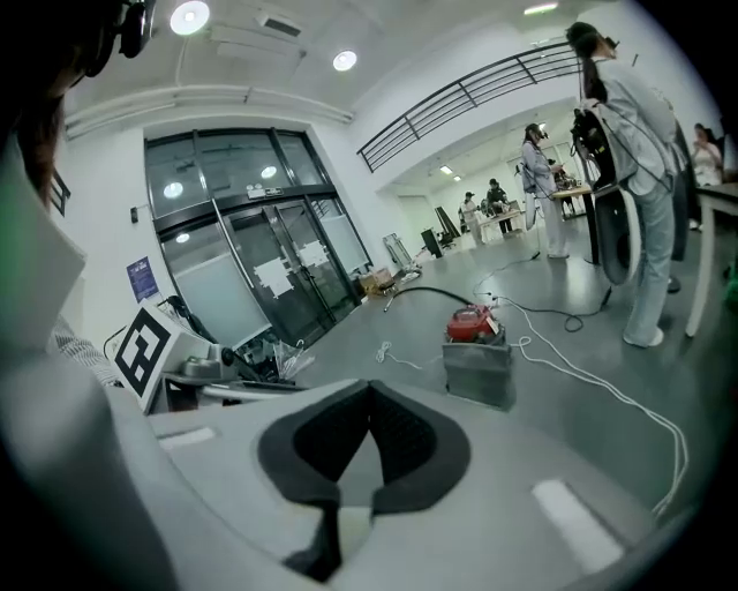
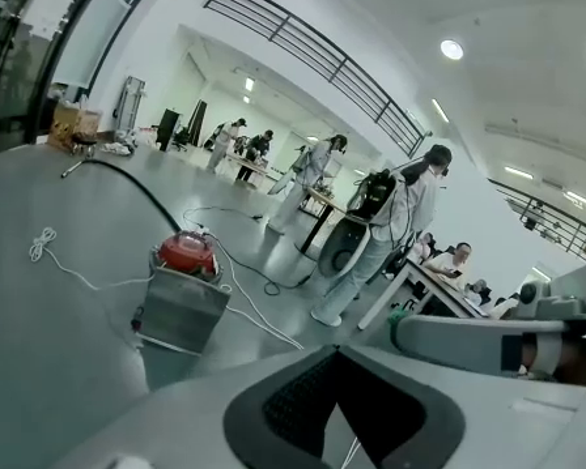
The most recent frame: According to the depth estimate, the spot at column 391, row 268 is 12.0 ft from the camera.
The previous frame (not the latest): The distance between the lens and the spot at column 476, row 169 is 19.7 ft.
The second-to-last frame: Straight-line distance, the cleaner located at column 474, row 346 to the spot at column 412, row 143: 15.7 ft.
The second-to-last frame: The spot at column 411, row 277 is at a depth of 11.7 ft.
